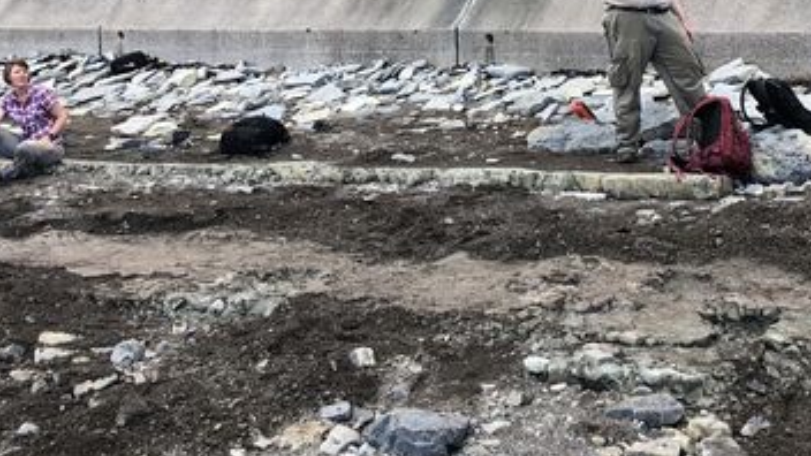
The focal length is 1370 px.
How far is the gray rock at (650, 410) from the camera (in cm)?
415.6
